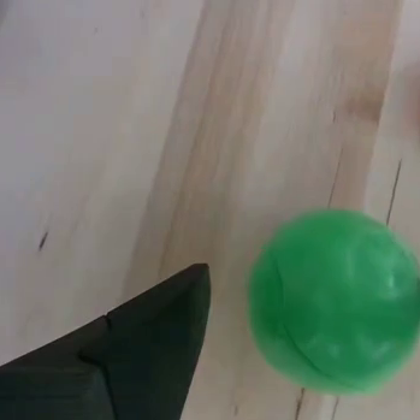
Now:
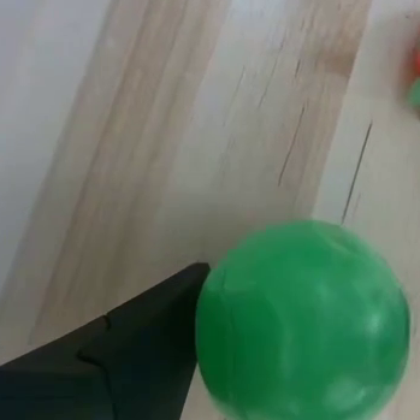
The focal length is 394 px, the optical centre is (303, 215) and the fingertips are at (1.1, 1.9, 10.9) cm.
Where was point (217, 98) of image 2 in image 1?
[271, 146]
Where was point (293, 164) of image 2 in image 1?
[338, 192]
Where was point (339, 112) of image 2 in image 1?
[373, 152]
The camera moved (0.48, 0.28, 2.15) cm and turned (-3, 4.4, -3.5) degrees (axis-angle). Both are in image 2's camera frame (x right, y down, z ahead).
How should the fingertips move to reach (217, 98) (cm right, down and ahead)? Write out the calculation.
Same point in image 1: (271, 146)
Lens distortion: small
With the camera's turn undone = (271, 146) rotated by (3, -4.4, 3.5) degrees = (245, 121)
Disparity in x = 245 - 217 = 28 px
Pixels from centre = 245 - 303 = -58 px
Depth = (focal length * move right - pixels from centre * move ahead) / disparity = (394 * 0.48 - (-58) * 2.15) / 28 = (189.12 - (-124.7)) / 28 = 313.82 / 28 = 11.2 cm
Right of the camera = (x - centre x) * depth / focal length = (217 - 303) * 11.2 / 394 = -2.4 cm
Down from the camera = (y - centre y) * depth / focal length = (98 - 215) * 11.2 / 394 = -3.3 cm
Offset = (right, down, depth) - fingertips = (-2.4, -3.3, 11.2) - (1.1, 1.9, 10.9) = (-3.5, -5.2, 0.3) cm
Between the fingers? no
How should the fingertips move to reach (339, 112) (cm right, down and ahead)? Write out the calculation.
Same point in image 1: (373, 152)
Lens distortion: small
With the camera's turn undone = (373, 152) rotated by (3, -4.4, 3.5) degrees = (347, 135)
Disparity in y = 135 - 112 = 23 px
Pixels from centre = 135 - 215 = -80 px
Depth = (focal length * move down - pixels from centre * move ahead) / disparity = (394 * 0.28 - (-80) * 2.15) / 23 = (110.32 - (-172)) / 23 = 282.32 / 23 = 12.3 cm
Right of the camera = (x - centre x) * depth / focal length = (339 - 303) * 12.3 / 394 = 1.1 cm
Down from the camera = (y - centre y) * depth / focal length = (112 - 215) * 12.3 / 394 = -3.2 cm
Offset = (right, down, depth) - fingertips = (1.1, -3.2, 12.3) - (1.1, 1.9, 10.9) = (0.0, -5.1, 1.4) cm
Between the fingers? no
